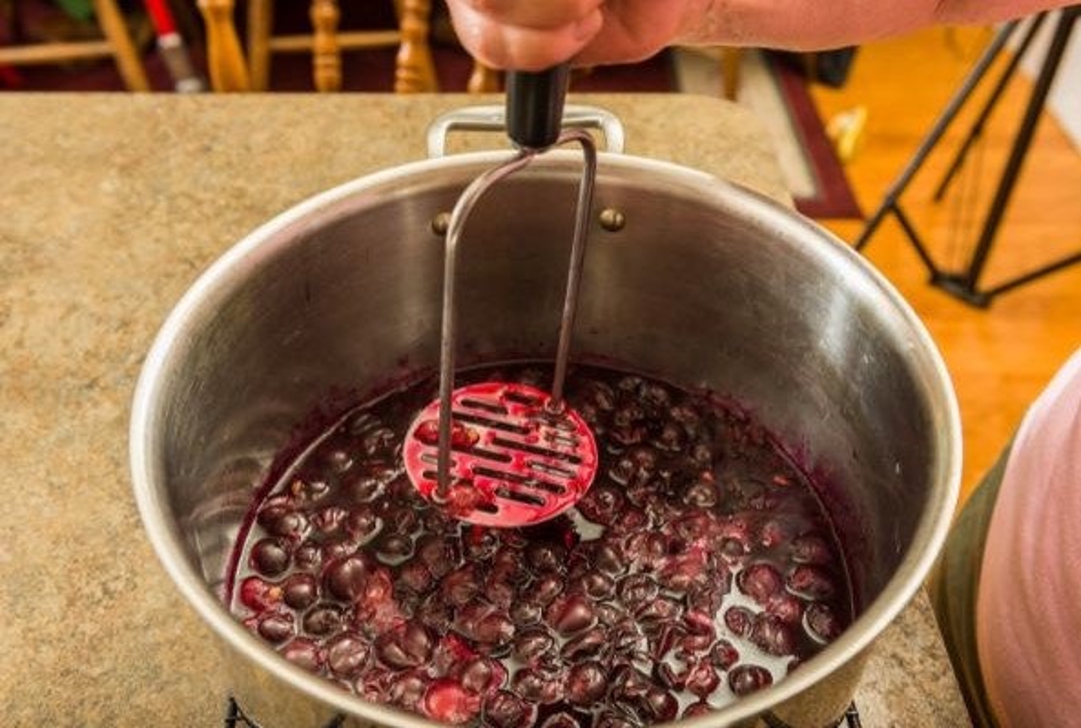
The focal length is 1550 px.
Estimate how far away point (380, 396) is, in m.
0.848
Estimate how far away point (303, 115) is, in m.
1.023
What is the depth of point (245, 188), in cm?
96.3
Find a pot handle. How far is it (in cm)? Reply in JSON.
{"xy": [500, 124], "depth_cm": 74.6}
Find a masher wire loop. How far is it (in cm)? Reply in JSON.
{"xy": [451, 283], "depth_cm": 67.8}
